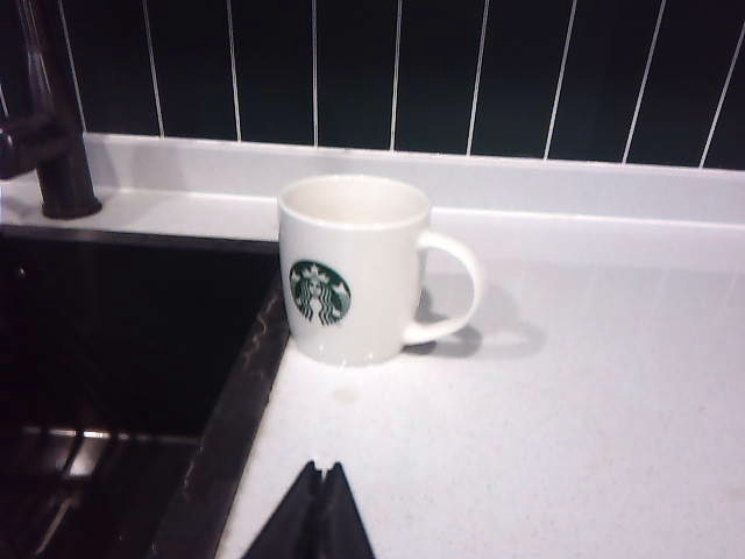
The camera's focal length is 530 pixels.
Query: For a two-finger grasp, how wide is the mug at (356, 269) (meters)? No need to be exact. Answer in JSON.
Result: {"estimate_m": 0.11}
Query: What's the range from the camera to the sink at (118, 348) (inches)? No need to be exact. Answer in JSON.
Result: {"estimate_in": 19}
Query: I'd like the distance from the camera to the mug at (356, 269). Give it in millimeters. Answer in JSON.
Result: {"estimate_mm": 272}
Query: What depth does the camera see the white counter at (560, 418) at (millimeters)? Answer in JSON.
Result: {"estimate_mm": 277}
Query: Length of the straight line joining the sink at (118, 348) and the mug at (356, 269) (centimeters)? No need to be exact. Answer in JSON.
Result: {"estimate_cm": 31}
